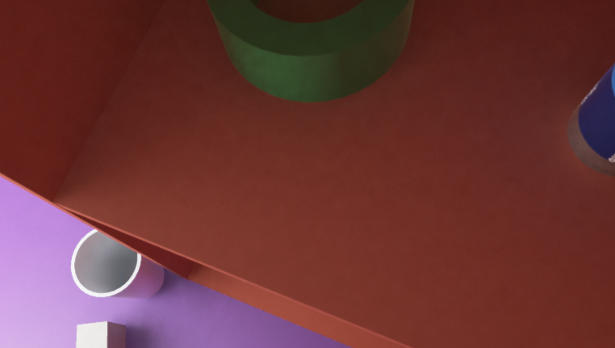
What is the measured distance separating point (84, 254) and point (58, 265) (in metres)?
0.108

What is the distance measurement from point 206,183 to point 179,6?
0.396 feet

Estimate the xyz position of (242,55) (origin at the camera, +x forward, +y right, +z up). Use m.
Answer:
(0.287, -0.035, 0.063)

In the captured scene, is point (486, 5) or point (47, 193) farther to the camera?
point (486, 5)

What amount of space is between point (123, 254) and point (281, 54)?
1.195 feet

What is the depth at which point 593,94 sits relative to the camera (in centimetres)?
26.1

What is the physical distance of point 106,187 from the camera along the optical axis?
0.982 ft

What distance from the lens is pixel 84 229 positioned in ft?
1.945

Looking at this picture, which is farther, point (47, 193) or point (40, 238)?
point (40, 238)

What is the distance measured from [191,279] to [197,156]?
11.03 inches

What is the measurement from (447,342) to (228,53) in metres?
0.198

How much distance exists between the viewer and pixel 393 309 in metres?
0.266

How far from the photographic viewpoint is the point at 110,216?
0.962 ft

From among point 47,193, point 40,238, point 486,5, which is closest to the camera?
point 47,193

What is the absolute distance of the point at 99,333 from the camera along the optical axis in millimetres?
508

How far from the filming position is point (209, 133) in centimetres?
30.6

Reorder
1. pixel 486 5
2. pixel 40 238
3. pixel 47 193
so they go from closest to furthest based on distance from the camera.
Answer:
pixel 47 193, pixel 486 5, pixel 40 238

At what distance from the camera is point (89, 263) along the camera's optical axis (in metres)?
0.506

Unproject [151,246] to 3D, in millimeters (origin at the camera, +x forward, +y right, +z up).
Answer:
(442, -129, -60)

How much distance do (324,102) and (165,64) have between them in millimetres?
100

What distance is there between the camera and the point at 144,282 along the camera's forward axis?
50.5 centimetres

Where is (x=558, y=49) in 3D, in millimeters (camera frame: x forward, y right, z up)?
(308, 141, 70)
